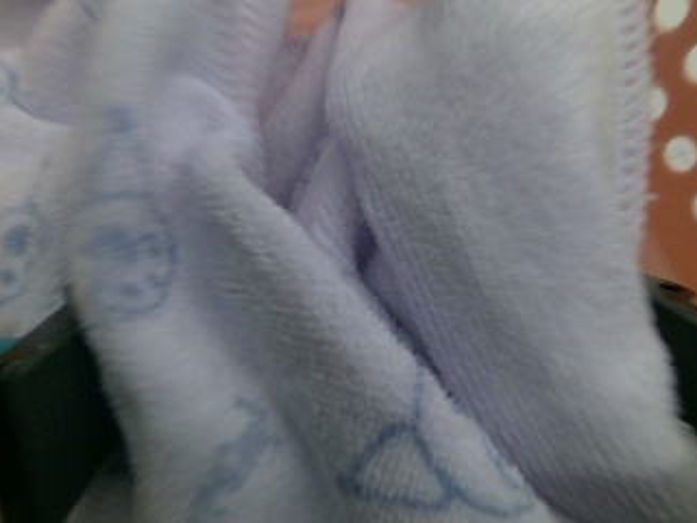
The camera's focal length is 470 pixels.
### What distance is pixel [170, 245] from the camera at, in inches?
about 2.8 inches

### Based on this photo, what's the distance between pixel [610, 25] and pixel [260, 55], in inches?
about 2.2 inches

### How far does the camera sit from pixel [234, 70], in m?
about 0.083 meters

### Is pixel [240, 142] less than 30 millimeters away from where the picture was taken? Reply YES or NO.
NO

